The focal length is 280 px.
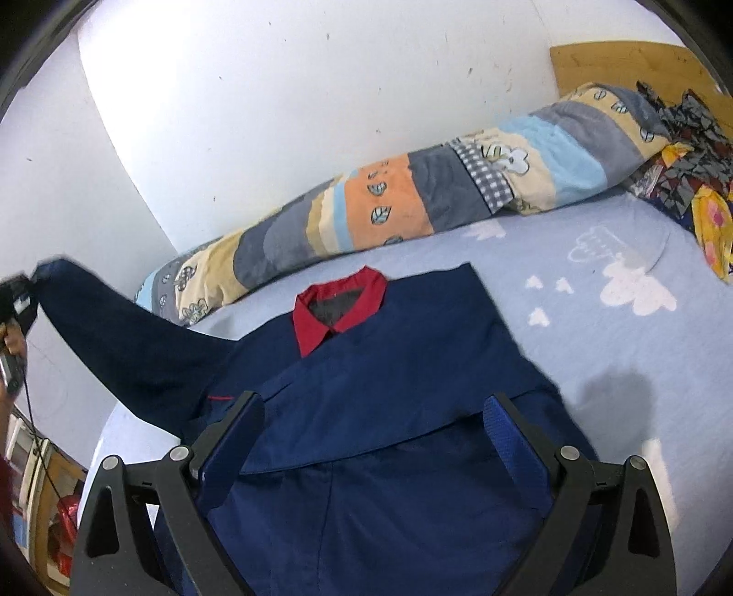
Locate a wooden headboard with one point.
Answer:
[619, 64]

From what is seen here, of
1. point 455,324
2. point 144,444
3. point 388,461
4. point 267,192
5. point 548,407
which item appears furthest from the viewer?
point 267,192

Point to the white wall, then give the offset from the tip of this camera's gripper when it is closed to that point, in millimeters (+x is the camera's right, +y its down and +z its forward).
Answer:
[298, 115], offset (-269, -752, 697)

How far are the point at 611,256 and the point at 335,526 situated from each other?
0.498 metres

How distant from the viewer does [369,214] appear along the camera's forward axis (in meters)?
0.550

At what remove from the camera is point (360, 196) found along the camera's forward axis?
56.1cm

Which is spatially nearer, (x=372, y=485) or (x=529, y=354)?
(x=372, y=485)

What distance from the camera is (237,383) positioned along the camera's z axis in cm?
41.2

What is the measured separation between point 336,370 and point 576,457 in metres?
0.304

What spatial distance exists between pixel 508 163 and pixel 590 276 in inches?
11.28

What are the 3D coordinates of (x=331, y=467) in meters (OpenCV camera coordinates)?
(-0.042, 0.160, 0.260)

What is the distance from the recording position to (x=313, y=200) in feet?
2.031

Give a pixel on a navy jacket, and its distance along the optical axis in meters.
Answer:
[390,367], 0.311 meters

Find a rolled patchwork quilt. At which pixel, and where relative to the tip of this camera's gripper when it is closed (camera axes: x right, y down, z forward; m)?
[412,206], offset (0.079, -0.242, 0.395)

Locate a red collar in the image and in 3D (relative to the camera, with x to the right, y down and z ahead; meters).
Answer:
[339, 307], at (-0.053, -0.007, 0.460)

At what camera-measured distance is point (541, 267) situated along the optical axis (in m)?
0.361

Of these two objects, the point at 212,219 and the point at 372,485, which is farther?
the point at 212,219

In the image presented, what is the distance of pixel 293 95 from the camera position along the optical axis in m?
0.773

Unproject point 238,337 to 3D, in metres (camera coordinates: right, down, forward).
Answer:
(-0.290, 0.054, 0.569)

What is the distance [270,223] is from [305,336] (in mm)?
351

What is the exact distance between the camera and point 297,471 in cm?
26.9

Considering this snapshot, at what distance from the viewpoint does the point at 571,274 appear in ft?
1.061

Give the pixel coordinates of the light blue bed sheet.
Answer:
[619,349]
